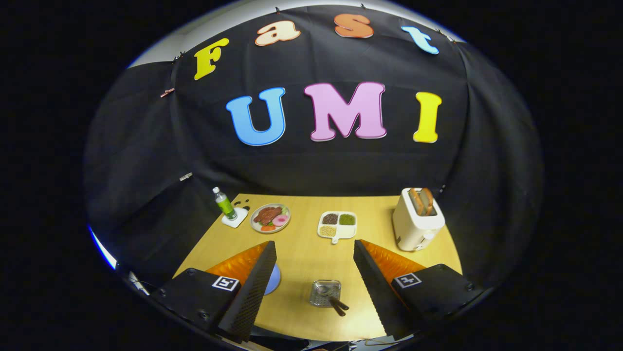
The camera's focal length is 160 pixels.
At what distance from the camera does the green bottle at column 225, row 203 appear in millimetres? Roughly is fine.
703 mm
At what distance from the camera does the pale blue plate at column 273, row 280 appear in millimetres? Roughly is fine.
431 mm
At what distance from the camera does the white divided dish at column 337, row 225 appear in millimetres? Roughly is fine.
642 mm
